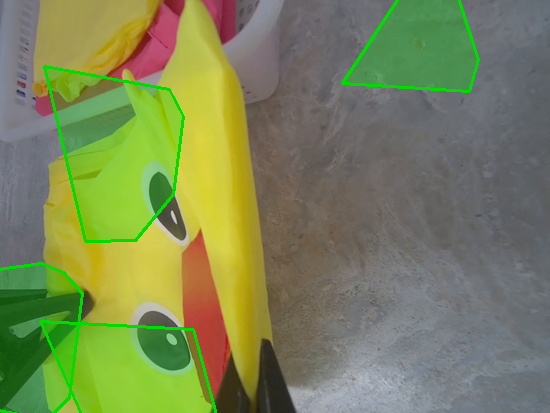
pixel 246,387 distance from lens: 7 cm
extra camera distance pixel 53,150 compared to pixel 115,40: 21 cm
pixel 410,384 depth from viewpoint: 18 cm
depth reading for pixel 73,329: 18 cm
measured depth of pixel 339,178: 21 cm
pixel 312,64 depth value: 23 cm
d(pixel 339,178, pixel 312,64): 11 cm
